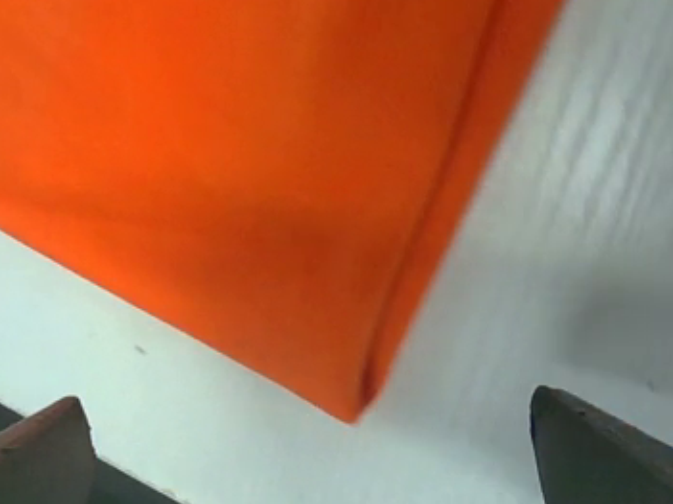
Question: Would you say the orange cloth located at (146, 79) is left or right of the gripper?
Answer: Left, judging by the image.

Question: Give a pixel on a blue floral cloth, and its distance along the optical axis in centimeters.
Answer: There isn't a blue floral cloth in this view.

